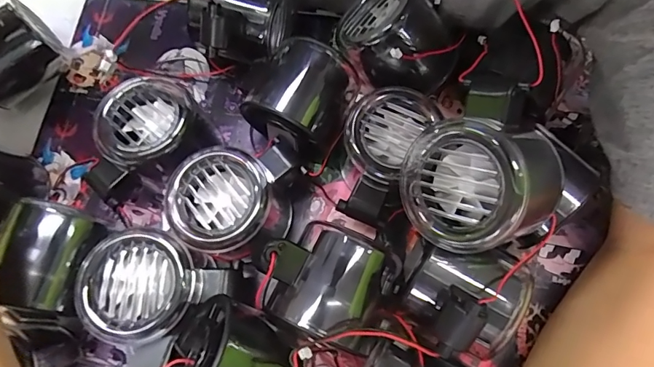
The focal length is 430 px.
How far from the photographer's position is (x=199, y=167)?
232mm

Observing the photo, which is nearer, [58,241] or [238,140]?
[58,241]

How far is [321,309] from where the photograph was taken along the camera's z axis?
21.4 centimetres

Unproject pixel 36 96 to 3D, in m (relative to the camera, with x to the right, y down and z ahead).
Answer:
(-0.201, -0.060, 0.304)

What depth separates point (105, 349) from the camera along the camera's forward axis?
25.9 cm

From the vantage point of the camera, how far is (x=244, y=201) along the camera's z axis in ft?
0.761

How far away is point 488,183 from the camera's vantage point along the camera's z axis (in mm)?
179

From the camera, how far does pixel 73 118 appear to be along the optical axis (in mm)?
301

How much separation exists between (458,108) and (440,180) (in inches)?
4.48

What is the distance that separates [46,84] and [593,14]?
13.59 inches

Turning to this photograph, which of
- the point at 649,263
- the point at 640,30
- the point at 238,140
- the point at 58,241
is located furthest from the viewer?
the point at 238,140

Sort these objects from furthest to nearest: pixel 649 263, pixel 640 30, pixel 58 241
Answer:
pixel 58 241
pixel 649 263
pixel 640 30

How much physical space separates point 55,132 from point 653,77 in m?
0.346

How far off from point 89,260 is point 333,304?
0.125m

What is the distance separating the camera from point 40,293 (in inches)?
8.97

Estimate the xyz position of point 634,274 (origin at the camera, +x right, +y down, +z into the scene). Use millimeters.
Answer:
(148, 44, 200)

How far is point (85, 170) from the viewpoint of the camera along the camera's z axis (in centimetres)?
29.1

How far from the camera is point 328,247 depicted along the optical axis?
22.6cm

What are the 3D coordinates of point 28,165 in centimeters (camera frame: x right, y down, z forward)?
(-19.9, -1.2, 29.3)

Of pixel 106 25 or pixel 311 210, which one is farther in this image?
pixel 106 25

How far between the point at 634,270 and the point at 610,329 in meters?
0.033

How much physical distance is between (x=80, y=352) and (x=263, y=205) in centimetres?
14.5

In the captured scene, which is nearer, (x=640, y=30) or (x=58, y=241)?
(x=640, y=30)
